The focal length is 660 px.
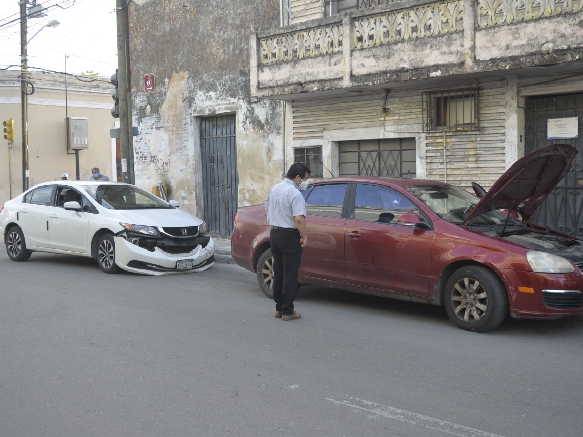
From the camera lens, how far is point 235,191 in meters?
16.2

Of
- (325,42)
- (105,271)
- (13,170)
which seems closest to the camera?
(105,271)

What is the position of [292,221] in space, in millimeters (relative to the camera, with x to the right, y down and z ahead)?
(11, 28, 7137)

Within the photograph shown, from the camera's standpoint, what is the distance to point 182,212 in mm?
11270

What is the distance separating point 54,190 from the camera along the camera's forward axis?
11653 millimetres

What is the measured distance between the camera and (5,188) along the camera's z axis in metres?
27.2

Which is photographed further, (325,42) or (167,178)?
(167,178)

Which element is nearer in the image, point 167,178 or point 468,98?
point 468,98

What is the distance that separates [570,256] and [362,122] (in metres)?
7.30

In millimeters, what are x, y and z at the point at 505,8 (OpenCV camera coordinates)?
(3277, -3214, 10119)

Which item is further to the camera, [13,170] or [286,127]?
[13,170]

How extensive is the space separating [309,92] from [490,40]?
4015 mm

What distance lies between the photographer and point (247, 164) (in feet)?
51.3

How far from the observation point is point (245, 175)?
15.7 m

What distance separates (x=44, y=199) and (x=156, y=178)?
21.0ft

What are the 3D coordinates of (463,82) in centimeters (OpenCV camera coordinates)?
(304, -239, 1167)

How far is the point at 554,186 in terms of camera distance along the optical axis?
743cm

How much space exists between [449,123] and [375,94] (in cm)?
168

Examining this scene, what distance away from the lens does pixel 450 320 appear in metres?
7.18

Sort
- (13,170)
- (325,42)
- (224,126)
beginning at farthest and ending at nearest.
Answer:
(13,170)
(224,126)
(325,42)

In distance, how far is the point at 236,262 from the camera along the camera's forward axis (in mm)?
9052

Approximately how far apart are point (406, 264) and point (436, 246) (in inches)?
15.5

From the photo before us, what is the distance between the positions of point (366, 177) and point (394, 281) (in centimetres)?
145
